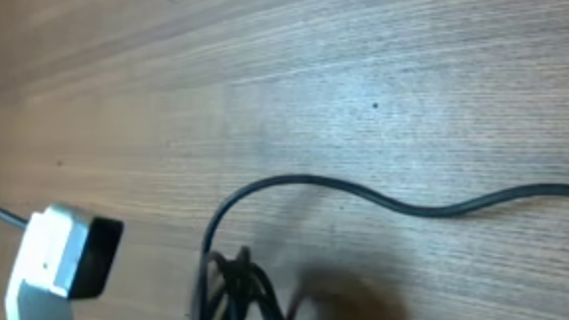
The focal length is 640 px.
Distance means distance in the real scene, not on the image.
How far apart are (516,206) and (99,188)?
0.364m

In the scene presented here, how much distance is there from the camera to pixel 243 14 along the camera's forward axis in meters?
0.446

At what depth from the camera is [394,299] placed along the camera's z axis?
342 mm

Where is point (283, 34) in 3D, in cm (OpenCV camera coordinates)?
(-0.1, -8.0, 41.9)

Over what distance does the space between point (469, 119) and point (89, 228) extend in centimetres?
19.2

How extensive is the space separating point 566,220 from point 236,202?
0.215 meters

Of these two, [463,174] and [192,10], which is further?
[192,10]

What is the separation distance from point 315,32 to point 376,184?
4.18 inches

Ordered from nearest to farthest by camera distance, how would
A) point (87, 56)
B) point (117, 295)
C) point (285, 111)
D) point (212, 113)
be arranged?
point (285, 111)
point (212, 113)
point (117, 295)
point (87, 56)

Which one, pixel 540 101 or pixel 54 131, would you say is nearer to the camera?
pixel 540 101

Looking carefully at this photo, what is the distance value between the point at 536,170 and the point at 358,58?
12.4 centimetres

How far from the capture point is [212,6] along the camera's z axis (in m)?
0.470

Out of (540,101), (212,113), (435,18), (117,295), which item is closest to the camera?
(540,101)

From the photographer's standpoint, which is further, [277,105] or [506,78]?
[277,105]

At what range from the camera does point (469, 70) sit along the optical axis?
0.328 metres

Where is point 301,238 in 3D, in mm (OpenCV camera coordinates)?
(10, 48, 390)

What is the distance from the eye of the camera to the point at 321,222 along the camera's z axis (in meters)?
0.382

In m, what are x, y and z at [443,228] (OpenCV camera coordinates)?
(0.081, 0.035, 0.327)

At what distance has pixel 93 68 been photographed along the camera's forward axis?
57.4cm

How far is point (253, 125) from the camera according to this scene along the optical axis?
0.429 metres

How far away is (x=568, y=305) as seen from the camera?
0.923 ft

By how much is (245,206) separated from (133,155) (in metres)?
0.139

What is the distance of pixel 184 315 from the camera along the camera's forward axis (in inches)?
18.00
